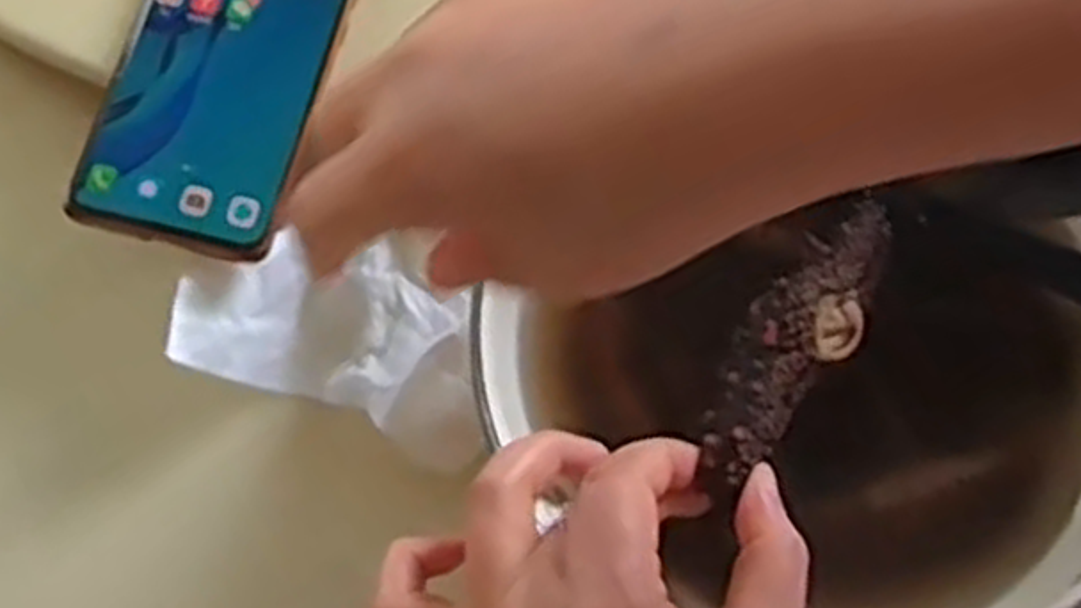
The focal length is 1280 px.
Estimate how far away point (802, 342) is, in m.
0.380
